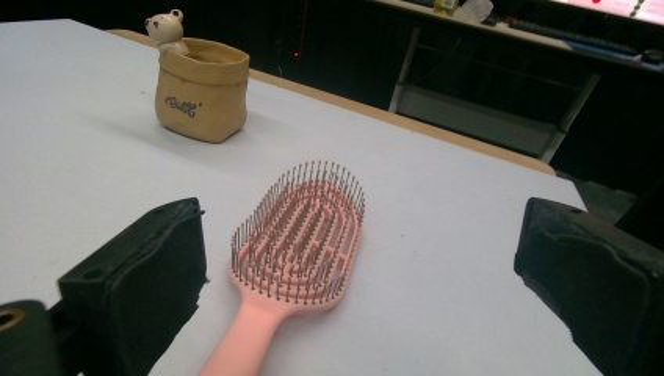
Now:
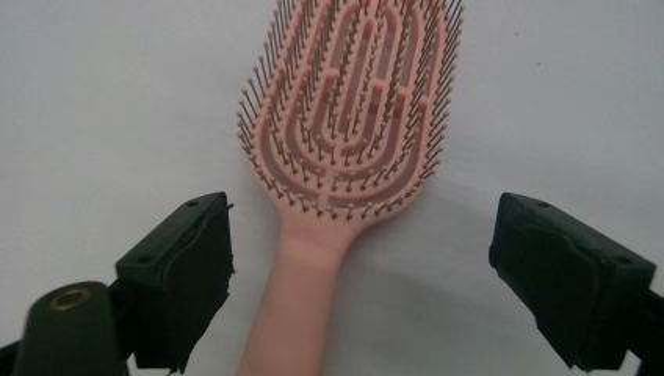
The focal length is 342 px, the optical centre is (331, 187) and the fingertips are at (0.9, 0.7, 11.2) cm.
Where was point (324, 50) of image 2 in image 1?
[287, 223]
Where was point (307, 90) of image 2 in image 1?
[273, 240]
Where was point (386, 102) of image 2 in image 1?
[318, 252]
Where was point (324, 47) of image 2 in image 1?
[287, 222]
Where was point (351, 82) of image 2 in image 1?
[300, 240]
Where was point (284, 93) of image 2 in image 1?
[259, 240]
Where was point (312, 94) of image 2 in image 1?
[275, 242]
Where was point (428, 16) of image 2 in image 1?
[348, 216]
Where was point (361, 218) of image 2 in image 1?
[295, 303]
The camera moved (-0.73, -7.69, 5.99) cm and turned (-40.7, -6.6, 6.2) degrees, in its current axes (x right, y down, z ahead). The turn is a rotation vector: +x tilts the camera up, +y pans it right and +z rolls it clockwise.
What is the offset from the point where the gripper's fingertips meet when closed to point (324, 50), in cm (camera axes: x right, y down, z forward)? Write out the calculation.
Match in image 1: (287, 223)
Lens distortion: small
Corrected for the turn = (287, 223) rotated by (40.7, 6.6, -6.2) degrees = (313, -45)
Shift in y = -45 − 50 = -95 px
Pixels from centre = -45 − 187 = -232 px
Depth = (focal length × move down − pixels from centre × move ahead) ÷ shift = (342 × (-7.69) − (-232) × 5.99) ÷ (-95) = (-2629.98 − (-1389.68)) ÷ (-95) = -1240.3 ÷ (-95) = 13.1 cm
Right of the camera = (x − centre x) × depth ÷ focal length = (324 − 331) × 13.1 ÷ 342 = -0.3 cm
Down from the camera = (y − centre y) × depth ÷ focal length = (50 − 187) × 13.1 ÷ 342 = -5.2 cm
Offset = (right, down, depth) − fingertips = (-0.3, -5.2, 13.1) − (0.9, 0.7, 11.2) = (-1.2, -5.9, 1.9) cm
If I closed now, would that point be between the fingertips? no
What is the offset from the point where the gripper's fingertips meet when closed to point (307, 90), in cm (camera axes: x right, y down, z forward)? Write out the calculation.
Match in image 1: (273, 240)
Lens distortion: small
Corrected for the turn = (273, 240) rotated by (40.7, 6.6, -6.2) degrees = (301, -19)
Shift in y = -19 − 90 = -109 px
Pixels from centre = -19 − 187 = -206 px
Depth = (focal length × move down − pixels from centre × move ahead) ÷ shift = (342 × (-7.69) − (-206) × 5.99) ÷ (-109) = (-2629.98 − (-1233.94)) ÷ (-109) = -1396.04 ÷ (-109) = 12.8 cm
Right of the camera = (x − centre x) × depth ÷ focal length = (307 − 331) × 12.8 ÷ 342 = -0.9 cm
Down from the camera = (y − centre y) × depth ÷ focal length = (90 − 187) × 12.8 ÷ 342 = -3.6 cm
Offset = (right, down, depth) − fingertips = (-0.9, -3.6, 12.8) − (0.9, 0.7, 11.2) = (-1.8, -4.3, 1.6) cm
If I closed now, would that point be between the fingertips? no
